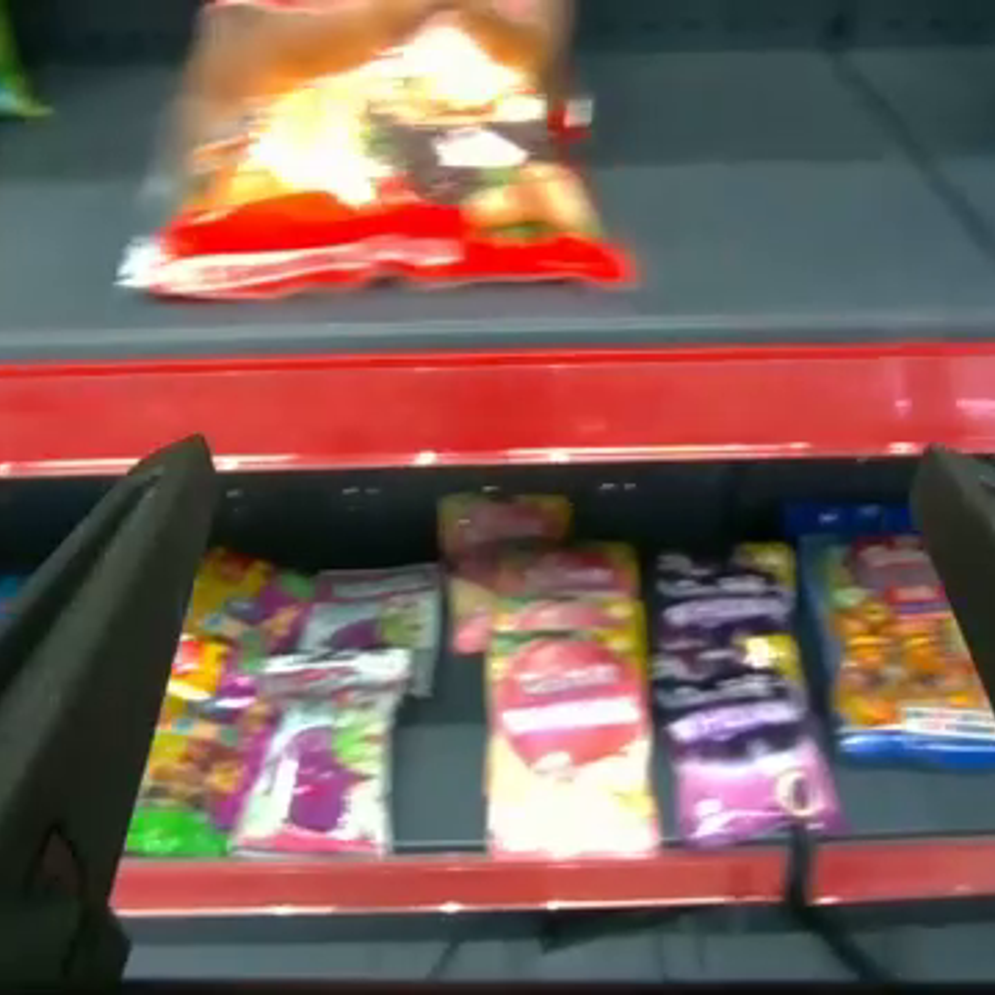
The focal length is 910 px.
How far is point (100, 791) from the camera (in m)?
0.089
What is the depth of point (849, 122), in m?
0.443
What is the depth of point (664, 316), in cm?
31.8
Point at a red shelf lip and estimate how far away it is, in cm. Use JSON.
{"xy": [719, 402], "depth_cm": 31.2}
